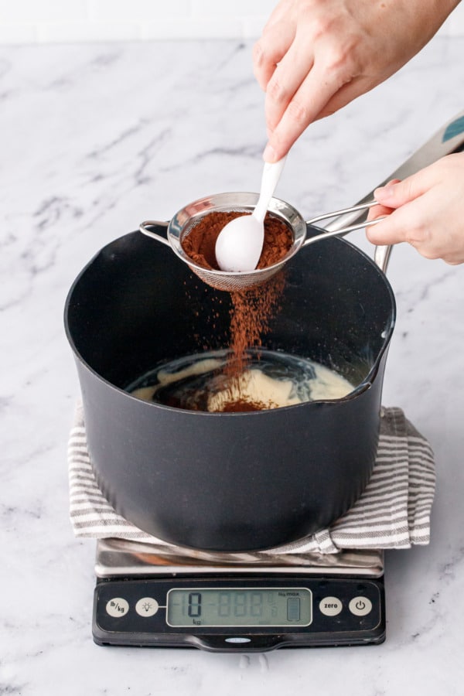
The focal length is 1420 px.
Query: which is nearer, the small mesh sieve located at x=241, y=206 or the black saucepan
Result: black saucepan
Query: Work out how far the white plastic spoon is from the camera's viewpoint. Measure in centimeters. Just the number.
Result: 90.3
Query: What's nearer the camera in this picture, the point at x=219, y=112 or the striped kitchen towel?
Result: striped kitchen towel
Query: Say the depth of the point at x=54, y=319. Measure in centimeters. Just the number.
Result: 109.6
